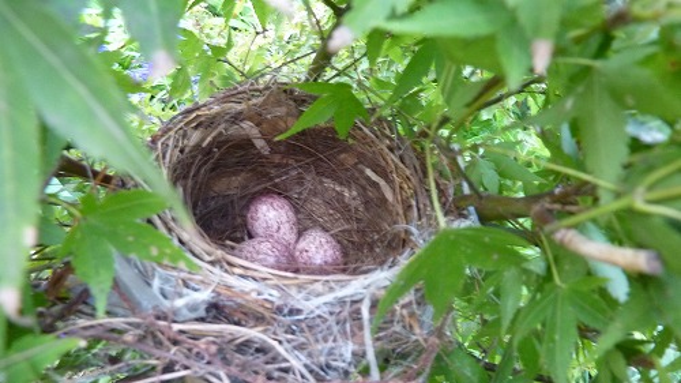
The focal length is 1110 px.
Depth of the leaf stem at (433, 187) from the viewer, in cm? 35.6 cm
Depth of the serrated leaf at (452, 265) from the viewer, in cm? 32.6 cm
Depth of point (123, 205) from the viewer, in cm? 30.9 cm
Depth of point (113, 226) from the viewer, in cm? 30.7 cm
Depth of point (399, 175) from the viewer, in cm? 45.0 cm
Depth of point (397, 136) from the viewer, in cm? 44.8 cm
